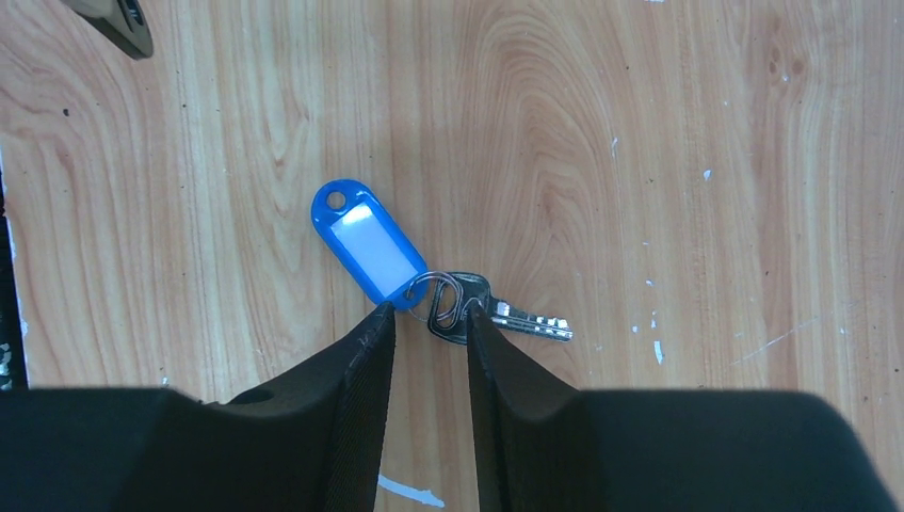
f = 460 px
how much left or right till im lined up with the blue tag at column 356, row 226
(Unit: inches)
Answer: 0.9 in left
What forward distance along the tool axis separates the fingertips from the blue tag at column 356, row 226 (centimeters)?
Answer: approx. 2.0 cm
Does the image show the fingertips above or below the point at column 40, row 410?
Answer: above
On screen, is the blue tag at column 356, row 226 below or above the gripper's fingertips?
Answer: above
